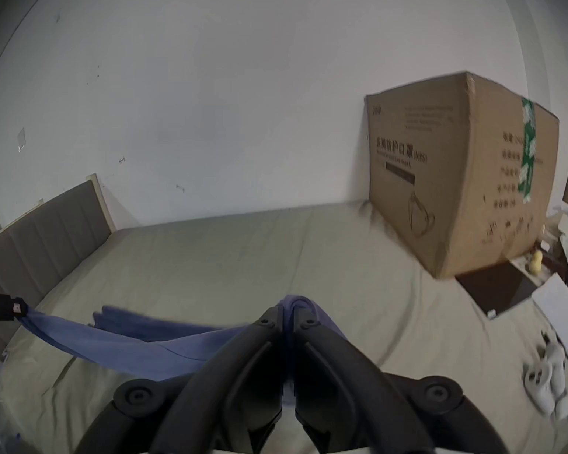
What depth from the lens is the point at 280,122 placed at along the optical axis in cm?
83.0

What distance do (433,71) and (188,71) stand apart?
3.794ft

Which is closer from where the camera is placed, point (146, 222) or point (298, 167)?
point (298, 167)

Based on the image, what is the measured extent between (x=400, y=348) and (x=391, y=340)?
0.025m

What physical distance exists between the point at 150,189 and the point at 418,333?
123.4 cm

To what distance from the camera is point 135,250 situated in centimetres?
77.1

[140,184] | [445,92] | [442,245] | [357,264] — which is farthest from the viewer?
[140,184]

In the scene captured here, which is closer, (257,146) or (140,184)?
(257,146)

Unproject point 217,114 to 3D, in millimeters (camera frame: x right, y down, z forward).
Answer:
(-293, -494, 807)

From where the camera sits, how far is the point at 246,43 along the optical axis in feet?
2.150

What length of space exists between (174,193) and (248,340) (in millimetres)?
1075

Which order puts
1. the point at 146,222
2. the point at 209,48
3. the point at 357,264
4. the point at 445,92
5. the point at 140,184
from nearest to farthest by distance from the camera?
1. the point at 445,92
2. the point at 357,264
3. the point at 209,48
4. the point at 140,184
5. the point at 146,222

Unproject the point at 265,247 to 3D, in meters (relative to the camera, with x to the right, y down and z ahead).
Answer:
(-0.062, 0.069, 0.688)

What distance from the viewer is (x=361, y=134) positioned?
84.5 cm

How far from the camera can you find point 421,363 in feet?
0.874

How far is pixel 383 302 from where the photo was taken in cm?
41.8

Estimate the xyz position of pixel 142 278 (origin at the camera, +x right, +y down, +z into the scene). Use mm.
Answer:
(-474, 176, 587)

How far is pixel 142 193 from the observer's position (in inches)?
38.32

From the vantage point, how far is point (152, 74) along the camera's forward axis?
2.267ft

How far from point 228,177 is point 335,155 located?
0.501 m

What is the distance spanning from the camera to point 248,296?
0.495m

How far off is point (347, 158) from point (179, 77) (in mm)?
865

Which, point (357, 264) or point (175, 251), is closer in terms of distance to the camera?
point (357, 264)
